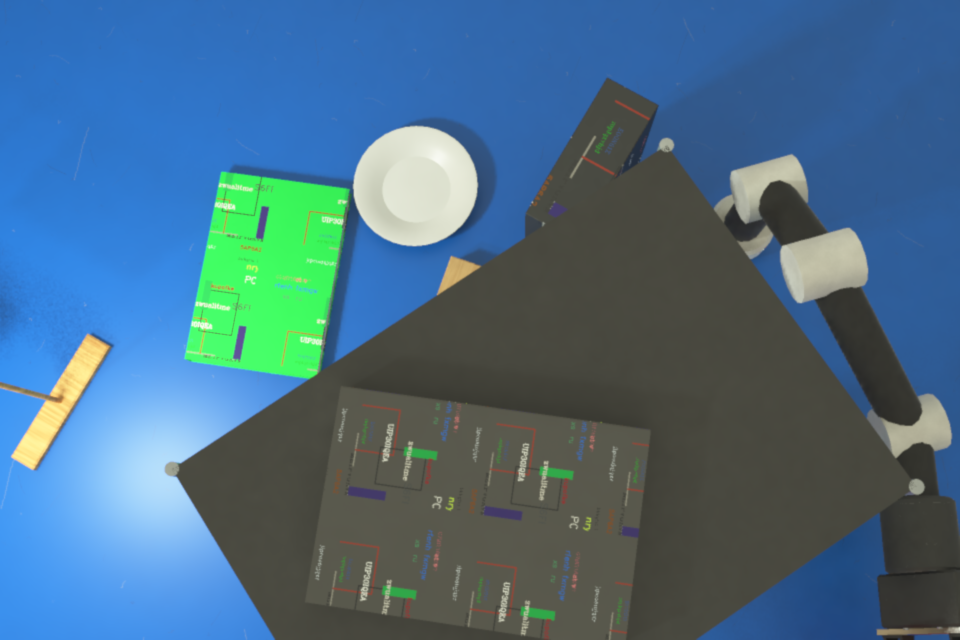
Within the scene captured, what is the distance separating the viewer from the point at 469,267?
1.28 m

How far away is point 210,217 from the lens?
4.357 feet

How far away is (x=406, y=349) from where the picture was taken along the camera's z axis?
76.1cm

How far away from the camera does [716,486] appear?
0.74m

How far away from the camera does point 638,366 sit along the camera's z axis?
2.475ft

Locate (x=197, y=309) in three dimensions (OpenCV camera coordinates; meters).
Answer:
(-0.319, -0.012, 1.289)

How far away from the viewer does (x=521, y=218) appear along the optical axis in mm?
1315

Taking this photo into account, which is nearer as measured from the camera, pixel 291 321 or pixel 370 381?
pixel 370 381

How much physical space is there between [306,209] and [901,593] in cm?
74.5

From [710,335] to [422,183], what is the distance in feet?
2.07

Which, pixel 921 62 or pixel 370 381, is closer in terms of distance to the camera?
pixel 370 381

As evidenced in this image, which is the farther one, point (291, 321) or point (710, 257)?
point (291, 321)

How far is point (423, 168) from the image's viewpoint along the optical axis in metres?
1.33

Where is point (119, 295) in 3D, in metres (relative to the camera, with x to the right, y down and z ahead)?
(-0.416, -0.028, 1.315)

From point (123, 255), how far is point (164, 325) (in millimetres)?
98

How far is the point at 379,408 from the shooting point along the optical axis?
733 mm

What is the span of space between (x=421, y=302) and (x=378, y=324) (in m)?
0.06
